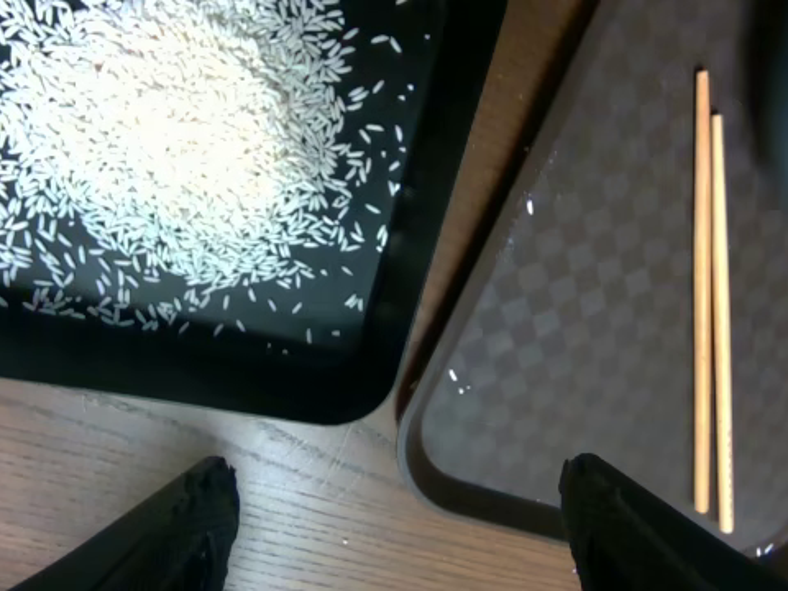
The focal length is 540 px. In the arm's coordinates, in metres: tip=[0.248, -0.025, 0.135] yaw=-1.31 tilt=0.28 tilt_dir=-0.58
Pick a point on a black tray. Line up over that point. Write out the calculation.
Black tray: at (256, 371)
Going straight down, the gripper lands at: (323, 286)
Offset right in the image: about -0.030 m
Offset up in the image: about -0.035 m
Image right, in the arm's axes = (cos(yaw), sin(yaw)) = (cos(-1.31), sin(-1.31)) = (0.258, -0.966)
Image up, in the arm's axes = (-sin(yaw), cos(yaw)) = (0.966, 0.258)
Move = offset right * image right + offset up * image up = -0.030 * (0.258, -0.966) + (-0.035) * (0.966, 0.258) = (-0.042, 0.020) m
Target = tip + move = (0.248, -0.025) + (-0.042, 0.020) = (0.206, -0.005) m
Distance to move = sqrt((-0.042)^2 + 0.020^2) = 0.047 m
Lined up before the move (within 0.02 m)? 0.047 >= 0.02, so no
